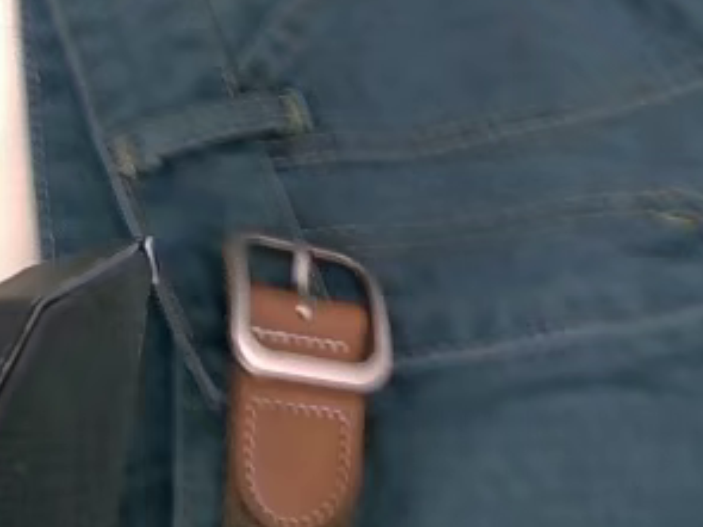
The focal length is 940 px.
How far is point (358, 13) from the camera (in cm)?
28.7
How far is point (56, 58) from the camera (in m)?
0.26
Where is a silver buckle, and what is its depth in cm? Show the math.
Position in the image: (361, 375)
Endpoints: (229, 300), (386, 325)
Size in the image = √((386 - 229)² + (325 - 300)²) = 159 px
Actual size ≈ 3.8 cm
Depth = focal length × actual size / size in the image = 940 × 3.8 / 159 = 22.5 cm
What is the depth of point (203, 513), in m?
0.20
